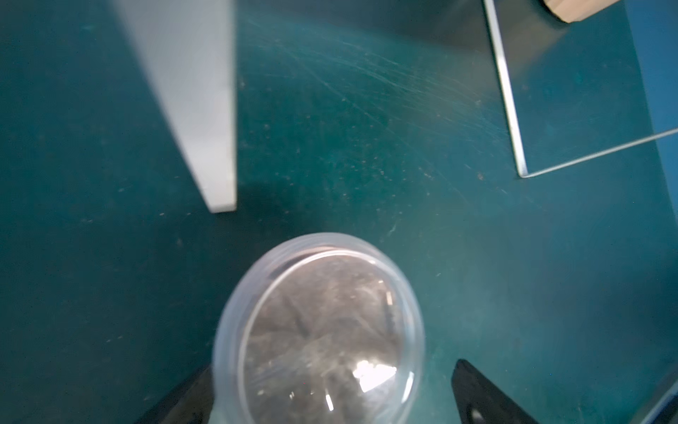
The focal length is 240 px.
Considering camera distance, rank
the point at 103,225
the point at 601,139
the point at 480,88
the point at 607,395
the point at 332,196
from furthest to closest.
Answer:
the point at 601,139 > the point at 607,395 > the point at 480,88 > the point at 332,196 > the point at 103,225

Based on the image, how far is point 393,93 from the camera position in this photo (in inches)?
7.19

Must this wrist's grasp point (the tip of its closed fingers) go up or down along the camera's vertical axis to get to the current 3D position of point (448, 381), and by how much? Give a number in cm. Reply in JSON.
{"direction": "down", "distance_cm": 5.6}

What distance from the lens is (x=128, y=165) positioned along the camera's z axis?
0.114 meters

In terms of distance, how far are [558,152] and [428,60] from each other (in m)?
0.194

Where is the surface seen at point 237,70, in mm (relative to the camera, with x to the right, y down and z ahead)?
(-57, -86, 138)

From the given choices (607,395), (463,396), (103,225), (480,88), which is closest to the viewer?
(463,396)

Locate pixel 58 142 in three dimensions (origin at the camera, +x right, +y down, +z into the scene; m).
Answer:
(-0.122, -0.036, 0.105)

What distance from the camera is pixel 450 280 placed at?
0.186 metres

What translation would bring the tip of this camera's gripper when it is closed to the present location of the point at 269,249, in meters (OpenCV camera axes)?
(-0.037, -0.039, 0.040)

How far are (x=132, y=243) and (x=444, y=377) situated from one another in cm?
21.0

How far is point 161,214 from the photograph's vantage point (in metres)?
0.117

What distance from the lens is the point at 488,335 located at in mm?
197

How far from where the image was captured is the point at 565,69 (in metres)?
0.293

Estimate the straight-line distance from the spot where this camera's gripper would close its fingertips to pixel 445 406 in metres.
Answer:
0.133

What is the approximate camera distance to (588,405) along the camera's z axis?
244mm

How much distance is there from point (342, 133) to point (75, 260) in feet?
0.494

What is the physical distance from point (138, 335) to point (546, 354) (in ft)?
1.054

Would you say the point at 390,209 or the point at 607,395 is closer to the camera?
the point at 390,209

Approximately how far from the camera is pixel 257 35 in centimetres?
14.5

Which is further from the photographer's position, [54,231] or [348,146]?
[348,146]

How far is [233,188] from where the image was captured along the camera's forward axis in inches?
5.15

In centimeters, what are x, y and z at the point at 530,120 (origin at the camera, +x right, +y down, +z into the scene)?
(21.0, -10.8, 25.3)

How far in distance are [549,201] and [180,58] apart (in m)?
0.340

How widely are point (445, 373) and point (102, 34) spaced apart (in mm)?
278

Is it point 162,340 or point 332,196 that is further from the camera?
point 332,196

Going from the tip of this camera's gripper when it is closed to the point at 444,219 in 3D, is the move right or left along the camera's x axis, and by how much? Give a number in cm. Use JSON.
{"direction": "right", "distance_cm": 8.8}
